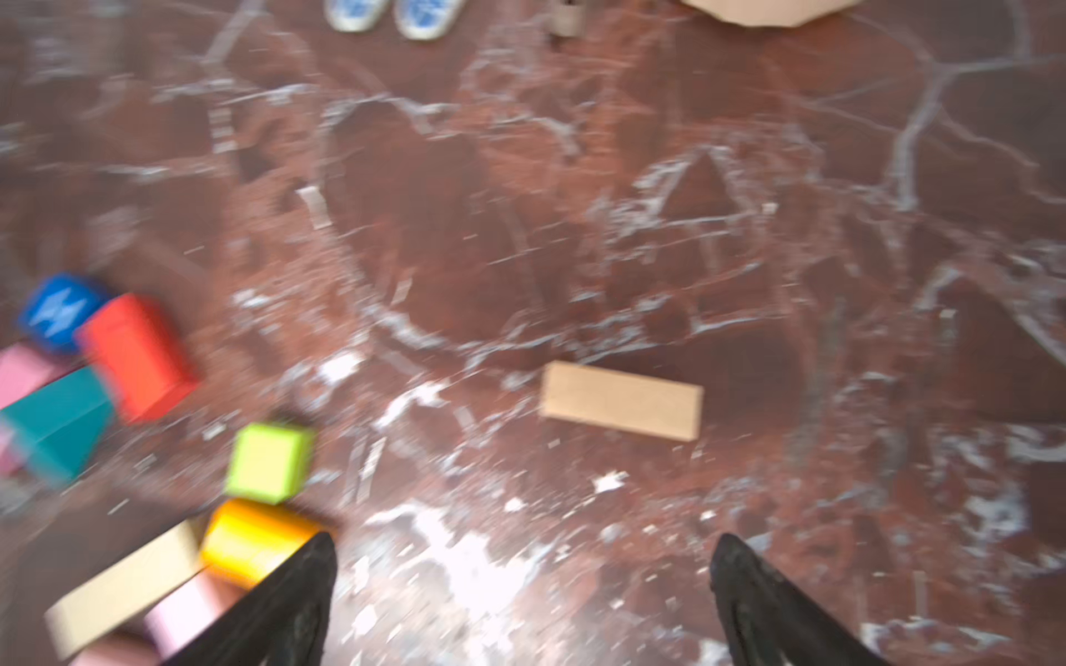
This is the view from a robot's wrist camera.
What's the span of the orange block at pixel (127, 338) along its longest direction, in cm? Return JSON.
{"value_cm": 6.5}

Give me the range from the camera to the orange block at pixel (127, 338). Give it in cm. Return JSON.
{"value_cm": 20.5}

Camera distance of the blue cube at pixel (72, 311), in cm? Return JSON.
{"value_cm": 20.8}

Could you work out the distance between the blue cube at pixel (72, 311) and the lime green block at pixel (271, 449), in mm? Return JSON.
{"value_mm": 138}

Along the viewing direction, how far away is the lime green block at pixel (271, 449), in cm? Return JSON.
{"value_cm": 19.4}

